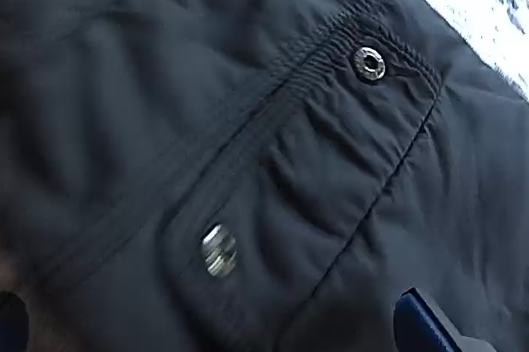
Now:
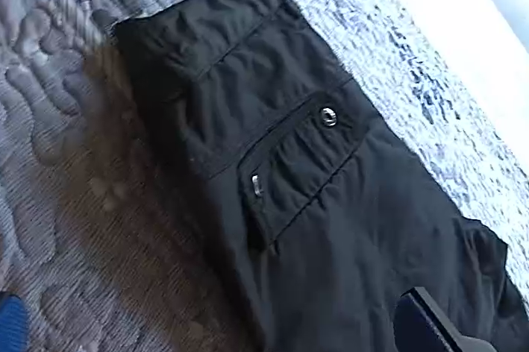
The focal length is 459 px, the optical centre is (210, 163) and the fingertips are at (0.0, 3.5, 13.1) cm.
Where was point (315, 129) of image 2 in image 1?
[348, 92]
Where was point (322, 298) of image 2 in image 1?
out of view
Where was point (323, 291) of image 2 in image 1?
out of view
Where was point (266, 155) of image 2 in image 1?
[249, 168]
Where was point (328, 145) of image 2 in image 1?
[377, 118]
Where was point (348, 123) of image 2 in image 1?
[408, 68]
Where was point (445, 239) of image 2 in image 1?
out of view
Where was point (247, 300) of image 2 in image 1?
out of view
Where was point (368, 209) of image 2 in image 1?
[463, 219]
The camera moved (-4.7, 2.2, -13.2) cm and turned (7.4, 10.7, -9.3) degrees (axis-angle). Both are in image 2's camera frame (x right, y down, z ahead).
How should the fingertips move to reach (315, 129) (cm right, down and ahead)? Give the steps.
In image 1: (348, 92)
Lens distortion: small
Without the rotation = (348, 92) rotated by (-7.4, -10.7, 9.3) degrees = (262, 169)
Disparity in x = 262 - 315 = -53 px
Pixels from centre = 262 - 210 = 52 px
Depth = (focal length · move right - pixels from centre · move ahead) / disparity = (459 · (-4.7) - 52 · (-13.2)) / (-53) = (-2157.3 - (-686.4)) / (-53) = -1470.9 / (-53) = 27.8 cm
Right of the camera ≈ 6.5 cm
Down from the camera ≈ -2.1 cm
Offset = (right, down, depth) - fingertips = (6.5, -2.1, 27.8) - (0.0, 3.5, 13.1) = (6.5, -5.6, 14.7) cm
If I closed now, would that point be between the fingertips? no
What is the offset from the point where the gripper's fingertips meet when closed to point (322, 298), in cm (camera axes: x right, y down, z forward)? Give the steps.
In image 1: out of view, so can't triangulate
Depth by eye ≈ 24.0 cm
Right of the camera ≈ 6.2 cm
Down from the camera ≈ 7.4 cm
Offset = (right, down, depth) - fingertips = (6.2, 7.4, 24.0) - (0.0, 3.5, 13.1) = (6.2, 3.9, 10.9) cm
If I closed now, would that point be between the fingertips? no
